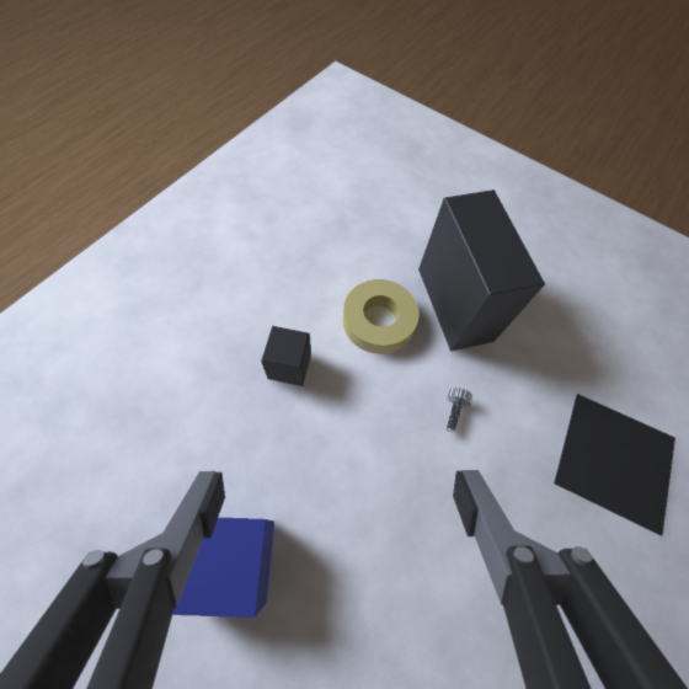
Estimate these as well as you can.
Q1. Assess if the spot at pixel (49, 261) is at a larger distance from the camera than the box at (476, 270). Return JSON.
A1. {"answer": true}

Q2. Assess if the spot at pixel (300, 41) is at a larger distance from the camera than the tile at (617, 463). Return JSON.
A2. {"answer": true}

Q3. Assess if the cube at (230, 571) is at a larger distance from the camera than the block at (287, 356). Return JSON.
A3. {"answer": false}

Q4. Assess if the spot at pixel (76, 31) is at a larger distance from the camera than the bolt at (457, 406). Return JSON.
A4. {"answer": true}

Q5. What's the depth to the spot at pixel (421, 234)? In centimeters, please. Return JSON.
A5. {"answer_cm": 41.4}

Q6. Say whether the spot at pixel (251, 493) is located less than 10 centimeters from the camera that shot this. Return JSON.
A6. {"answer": false}

